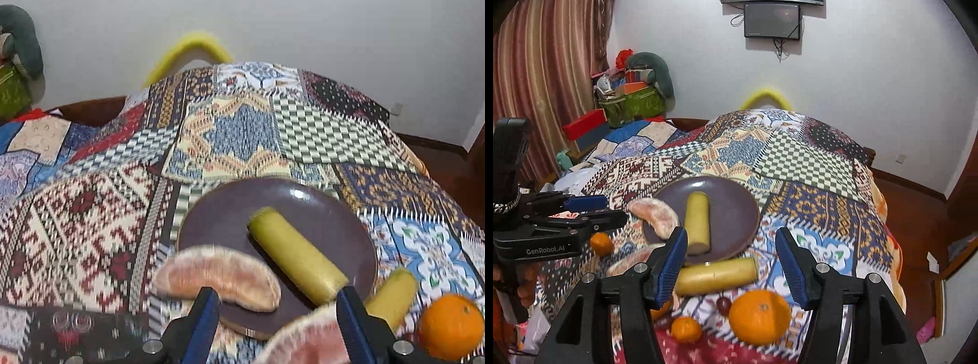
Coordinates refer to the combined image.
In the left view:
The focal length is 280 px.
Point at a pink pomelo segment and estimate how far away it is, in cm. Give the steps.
Location: (220, 277)
Opposite edges: (159, 266), (279, 285)
Apparent size = √((279 - 159)² + (285 - 266)²) = 121 px
Real size ≈ 9.7 cm
Distance = focal length · real size / apparent size = 280 · 9.7 / 121 = 22.4 cm
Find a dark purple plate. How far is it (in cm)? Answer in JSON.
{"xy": [324, 211], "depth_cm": 31.3}
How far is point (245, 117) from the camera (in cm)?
44.4
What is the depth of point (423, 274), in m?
0.281
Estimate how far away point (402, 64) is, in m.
1.379
